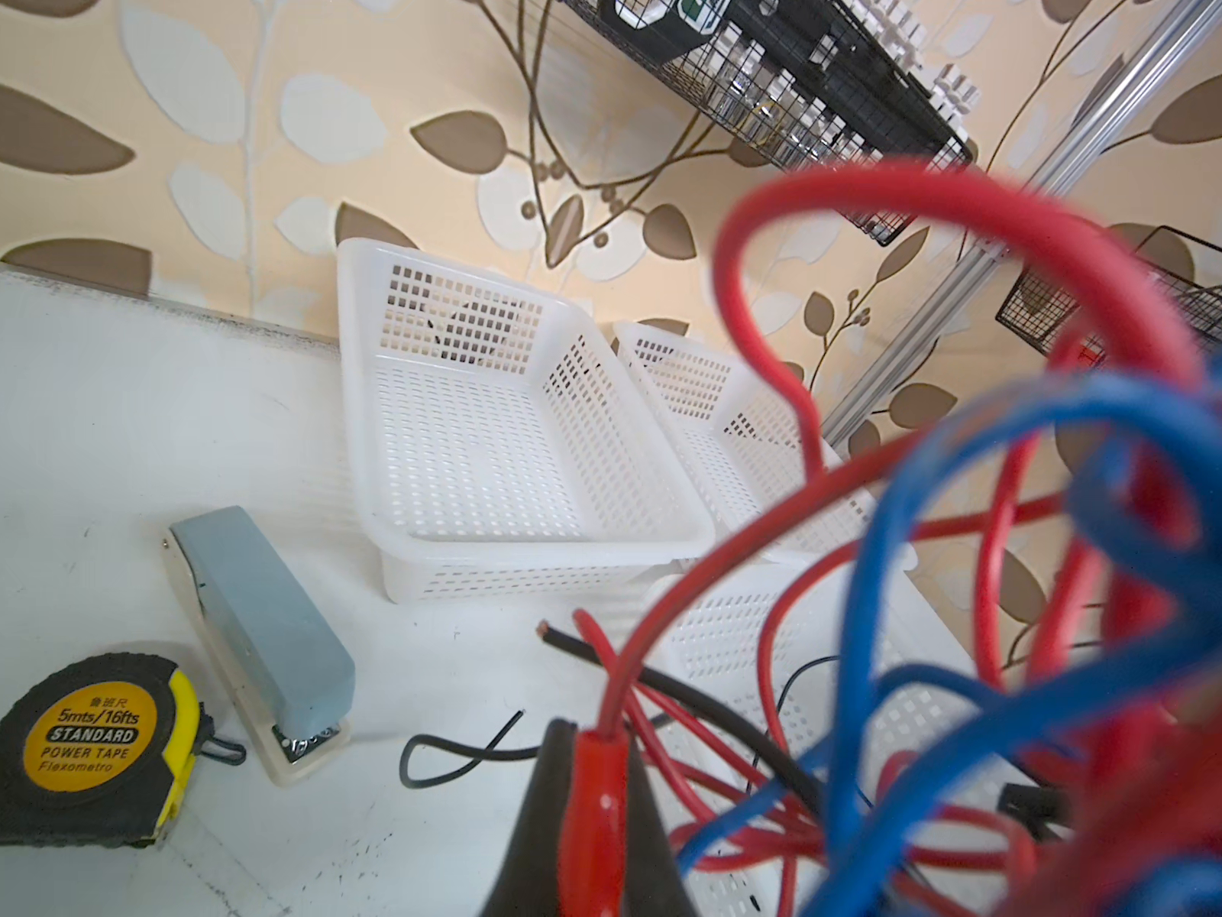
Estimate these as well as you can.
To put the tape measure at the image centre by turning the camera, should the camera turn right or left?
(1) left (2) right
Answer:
(1) left
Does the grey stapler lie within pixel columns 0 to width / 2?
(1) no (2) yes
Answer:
(2) yes
